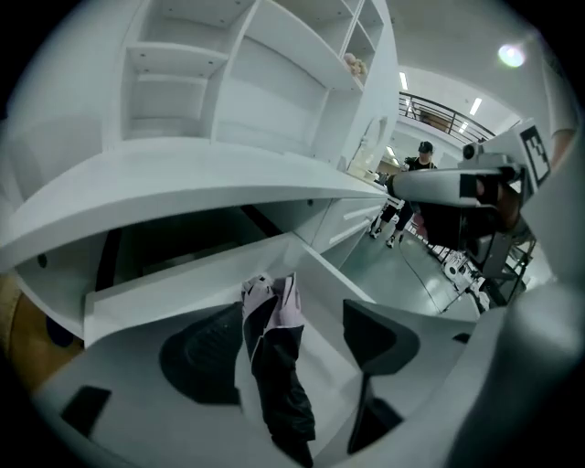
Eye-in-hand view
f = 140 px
closer to viewer point [206, 175] vs the open white drawer seen at [175, 284]: point [206, 175]
distance from camera to point [335, 132] (millimeters): 690
d(point [228, 171], the open white drawer seen at [175, 284]) (millimeters): 159
closer to viewer point [213, 189] vs point [313, 287]: point [213, 189]
